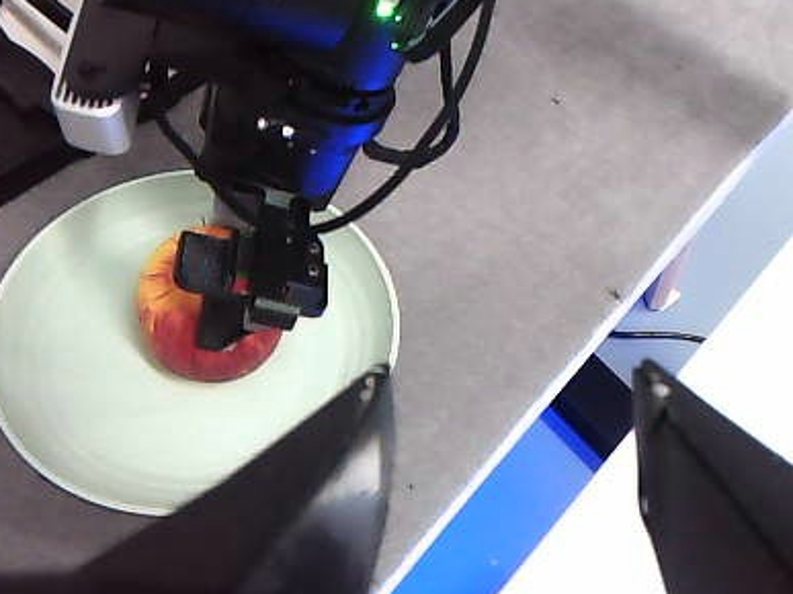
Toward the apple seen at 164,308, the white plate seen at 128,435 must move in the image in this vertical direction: up.
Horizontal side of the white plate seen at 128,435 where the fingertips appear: right
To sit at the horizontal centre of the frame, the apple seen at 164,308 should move right.
